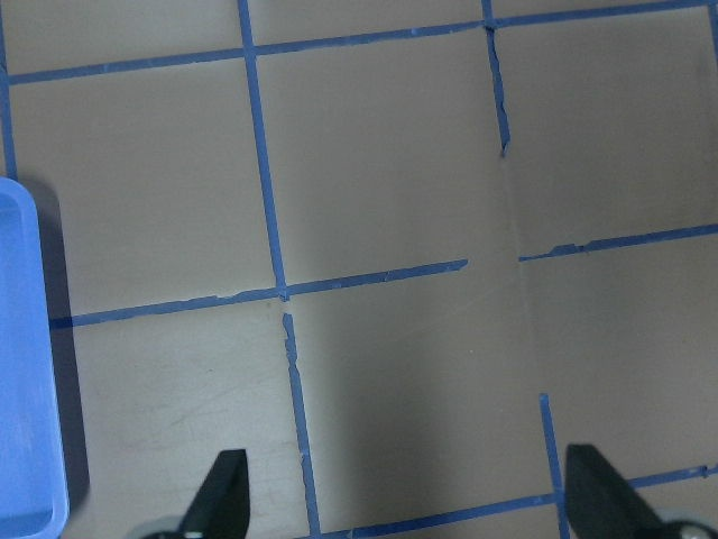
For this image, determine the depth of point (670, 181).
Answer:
about 535 millimeters
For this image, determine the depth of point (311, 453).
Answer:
about 501 millimeters
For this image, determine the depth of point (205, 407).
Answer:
about 498 millimeters
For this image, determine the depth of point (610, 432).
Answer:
about 518 millimeters
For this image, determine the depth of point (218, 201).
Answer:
about 508 millimeters
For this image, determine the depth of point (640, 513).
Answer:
about 110 millimeters
